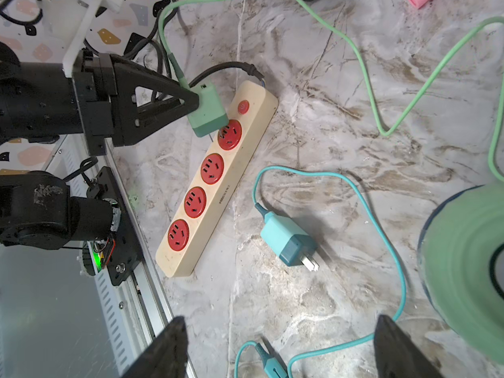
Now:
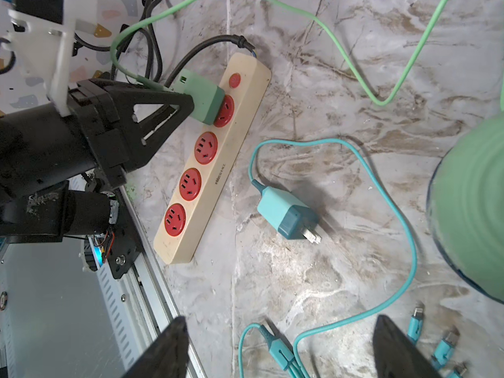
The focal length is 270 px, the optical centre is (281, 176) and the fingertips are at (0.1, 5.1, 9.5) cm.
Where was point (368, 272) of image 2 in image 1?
[360, 301]
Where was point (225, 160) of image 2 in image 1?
[230, 181]
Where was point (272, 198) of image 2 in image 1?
[275, 225]
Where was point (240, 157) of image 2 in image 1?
[244, 178]
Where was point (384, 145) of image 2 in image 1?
[381, 183]
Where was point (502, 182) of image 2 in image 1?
[483, 250]
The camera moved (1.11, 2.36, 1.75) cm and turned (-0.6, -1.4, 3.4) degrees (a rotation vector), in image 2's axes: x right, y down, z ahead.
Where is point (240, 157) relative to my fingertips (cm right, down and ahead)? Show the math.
Match in image 1: (244, 178)
Lens distortion: small
Corrected for the turn = (244, 178) rotated by (0.6, 1.4, -3.4) degrees = (251, 177)
Shift in y = 177 - 157 = 20 px
Pixels from centre = 177 - 176 = 1 px
Depth = (focal length × move down - pixels from centre × move ahead) / shift = (270 × 2.36 - 1 × 1.75) / 20 = (637.2 - 1.75) / 20 = 635.45 / 20 = 31.8 cm
Right of the camera = (x - centre x) × depth / focal length = (240 - 281) × 31.8 / 270 = -4.8 cm
Down from the camera = (y - centre y) × depth / focal length = (157 - 176) × 31.8 / 270 = -2.2 cm
Offset = (right, down, depth) - fingertips = (-4.8, -2.2, 31.8) - (0.1, 5.1, 9.5) = (-4.9, -7.3, 22.3) cm
Would closing now pinch that exact spot? no
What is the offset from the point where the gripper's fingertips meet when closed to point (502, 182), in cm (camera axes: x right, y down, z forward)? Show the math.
Match in image 1: (483, 250)
Lens distortion: small, but non-square pixels can throw off triangulation
Depth by eye ≈ 10.3 cm
Right of the camera = (x - centre x) × depth / focal length = (502 - 281) × 10.3 / 270 = 8.4 cm
Down from the camera = (y - centre y) × depth / focal length = (182 - 176) × 10.3 / 270 = 0.2 cm
Offset = (right, down, depth) - fingertips = (8.4, 0.2, 10.3) - (0.1, 5.1, 9.5) = (8.3, -4.9, 0.8) cm
Would closing now pinch that exact spot? no
